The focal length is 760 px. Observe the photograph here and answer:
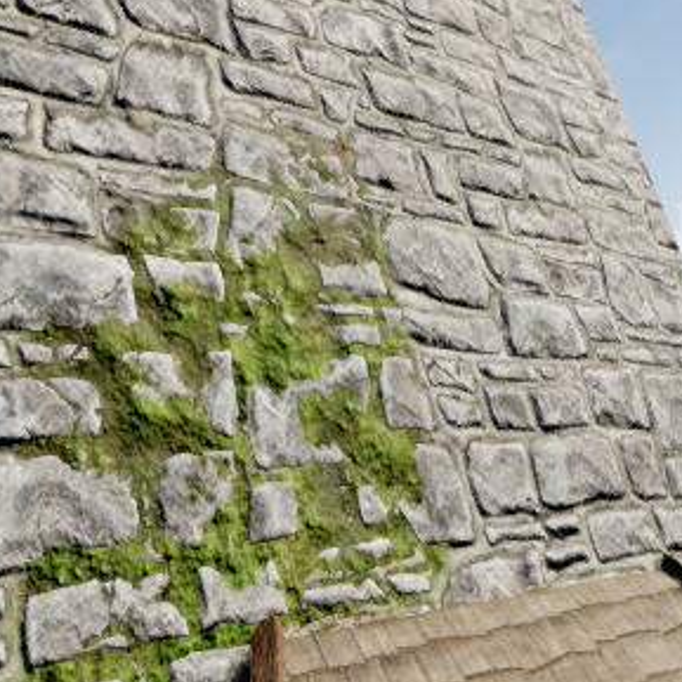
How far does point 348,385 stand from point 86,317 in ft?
6.65

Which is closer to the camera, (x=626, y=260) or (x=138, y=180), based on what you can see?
(x=138, y=180)

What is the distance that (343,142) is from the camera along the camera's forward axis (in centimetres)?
642

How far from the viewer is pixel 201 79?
5549mm

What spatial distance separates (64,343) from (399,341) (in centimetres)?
276

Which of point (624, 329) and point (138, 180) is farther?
point (624, 329)

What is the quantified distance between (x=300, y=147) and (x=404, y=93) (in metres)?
1.74

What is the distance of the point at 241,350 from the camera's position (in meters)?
5.07

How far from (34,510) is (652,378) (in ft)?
21.2

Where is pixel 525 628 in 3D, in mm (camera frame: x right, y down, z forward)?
(1180, 1884, 5860)

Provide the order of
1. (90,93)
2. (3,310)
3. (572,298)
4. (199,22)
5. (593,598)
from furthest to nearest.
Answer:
(572,298)
(593,598)
(199,22)
(90,93)
(3,310)

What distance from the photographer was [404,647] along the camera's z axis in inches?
202

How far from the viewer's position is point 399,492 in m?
5.64

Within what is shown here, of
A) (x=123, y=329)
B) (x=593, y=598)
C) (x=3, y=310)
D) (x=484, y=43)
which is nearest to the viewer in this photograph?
(x=3, y=310)

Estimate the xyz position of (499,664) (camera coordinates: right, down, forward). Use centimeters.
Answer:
(93, 196, 543)

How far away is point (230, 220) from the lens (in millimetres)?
5326

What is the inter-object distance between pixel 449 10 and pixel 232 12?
3.30 meters

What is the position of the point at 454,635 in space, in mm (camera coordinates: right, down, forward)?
(663, 1823, 5437)

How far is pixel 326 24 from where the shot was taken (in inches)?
268

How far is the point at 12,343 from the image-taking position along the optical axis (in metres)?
4.02

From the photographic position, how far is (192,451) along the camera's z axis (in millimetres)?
4611

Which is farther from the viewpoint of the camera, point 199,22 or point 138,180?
point 199,22

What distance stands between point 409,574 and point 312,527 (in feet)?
2.70
